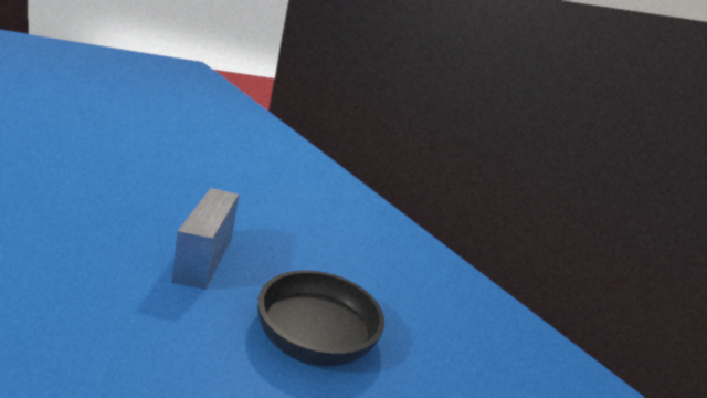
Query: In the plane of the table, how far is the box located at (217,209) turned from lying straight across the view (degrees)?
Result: about 89 degrees
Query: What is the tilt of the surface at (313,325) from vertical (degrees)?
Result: about 90 degrees
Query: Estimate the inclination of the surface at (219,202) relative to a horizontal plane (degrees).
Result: about 0 degrees
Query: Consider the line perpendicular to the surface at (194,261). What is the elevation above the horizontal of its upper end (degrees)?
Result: about 0 degrees
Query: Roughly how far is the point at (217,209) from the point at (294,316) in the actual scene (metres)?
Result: about 0.127 meters
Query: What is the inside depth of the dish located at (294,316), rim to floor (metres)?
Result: about 0.018 meters
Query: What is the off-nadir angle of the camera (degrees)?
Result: about 68 degrees
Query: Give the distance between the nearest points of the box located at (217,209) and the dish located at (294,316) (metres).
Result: about 0.050 meters
